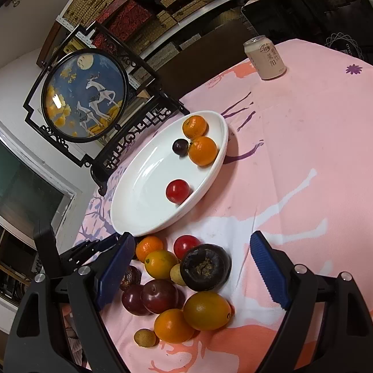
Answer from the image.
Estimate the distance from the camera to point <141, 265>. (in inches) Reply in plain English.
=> 8.9 inches from the camera.
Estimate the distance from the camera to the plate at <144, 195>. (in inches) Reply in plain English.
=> 12.6 inches from the camera.
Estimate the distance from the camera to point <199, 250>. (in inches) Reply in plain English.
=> 5.7 inches from the camera.
